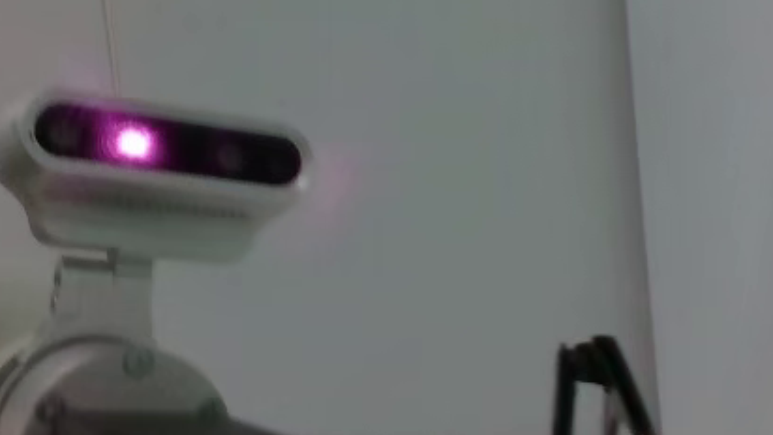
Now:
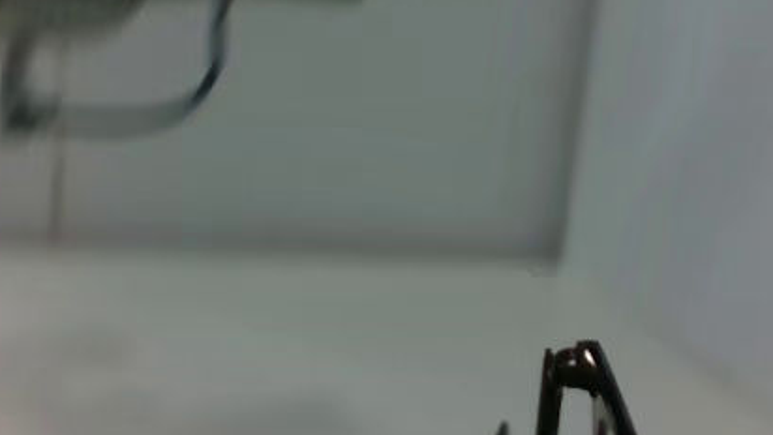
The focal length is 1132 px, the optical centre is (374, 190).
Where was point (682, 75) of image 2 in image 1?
[758, 248]
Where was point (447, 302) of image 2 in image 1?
out of view
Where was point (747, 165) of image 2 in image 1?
out of view
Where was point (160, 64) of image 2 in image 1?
[258, 333]
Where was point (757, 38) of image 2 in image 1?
out of view
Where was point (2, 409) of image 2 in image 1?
out of view
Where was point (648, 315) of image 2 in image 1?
out of view
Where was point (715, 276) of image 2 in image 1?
out of view
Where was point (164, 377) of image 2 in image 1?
out of view
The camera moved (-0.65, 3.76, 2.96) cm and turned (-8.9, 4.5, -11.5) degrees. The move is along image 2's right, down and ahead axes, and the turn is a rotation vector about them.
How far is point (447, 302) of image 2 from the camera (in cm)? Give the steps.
In image 1: out of view, so can't triangulate
Depth by eye ≈ 78.6 cm
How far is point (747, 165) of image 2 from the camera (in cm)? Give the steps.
In image 1: out of view, so can't triangulate
Depth by eye ≈ 65.6 cm
